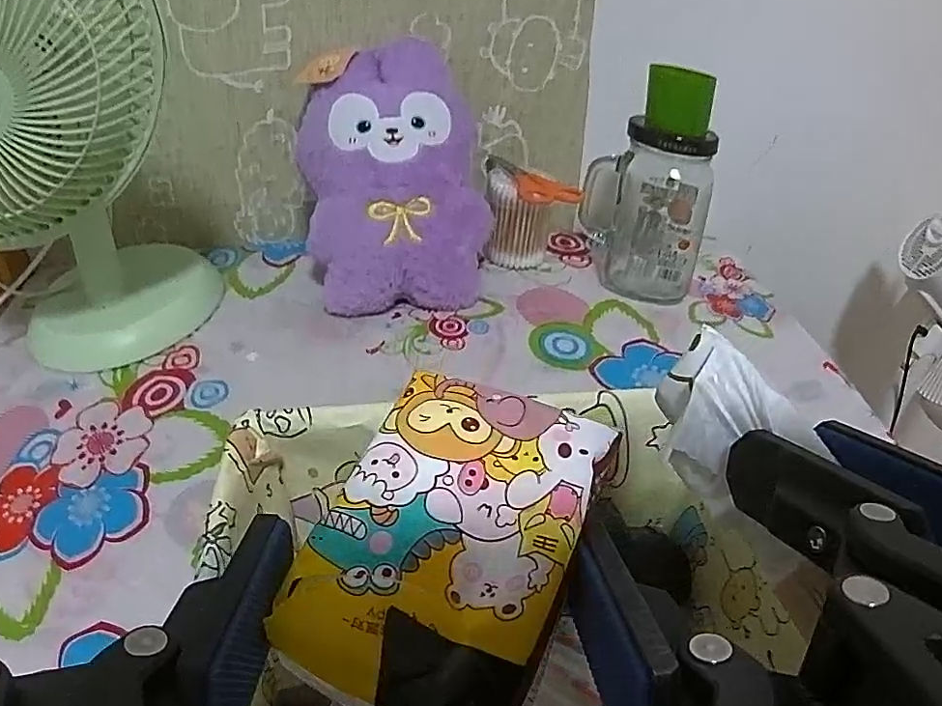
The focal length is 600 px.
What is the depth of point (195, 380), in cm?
37.5
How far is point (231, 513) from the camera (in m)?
0.172
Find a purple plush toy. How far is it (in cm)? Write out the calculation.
Location: (389, 137)
Endpoints: (311, 188), (471, 169)
Size in the image = sqrt((471 - 311)^2 + (188 - 169)^2) = 161 px
Physical size: about 11.8 cm
Depth = focal length * physical size / size in the image = 600 * 11.8 / 161 = 44.0 cm
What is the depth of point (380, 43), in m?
0.444
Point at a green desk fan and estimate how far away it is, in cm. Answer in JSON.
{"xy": [3, 71], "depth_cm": 21.7}
